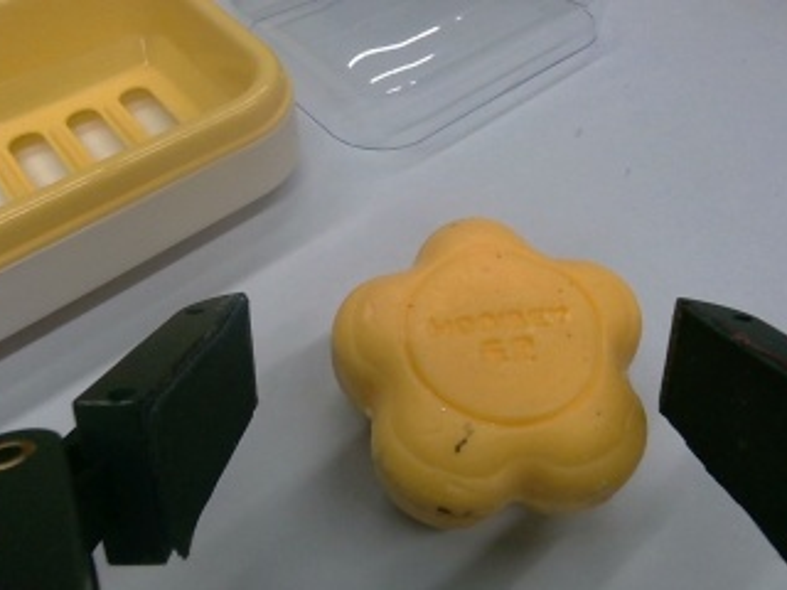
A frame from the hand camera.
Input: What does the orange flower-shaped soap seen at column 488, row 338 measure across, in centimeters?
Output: 6 cm
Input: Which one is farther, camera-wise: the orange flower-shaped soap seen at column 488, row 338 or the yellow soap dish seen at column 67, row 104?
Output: the yellow soap dish
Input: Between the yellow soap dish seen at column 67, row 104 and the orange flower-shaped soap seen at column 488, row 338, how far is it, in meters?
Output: 0.16 m
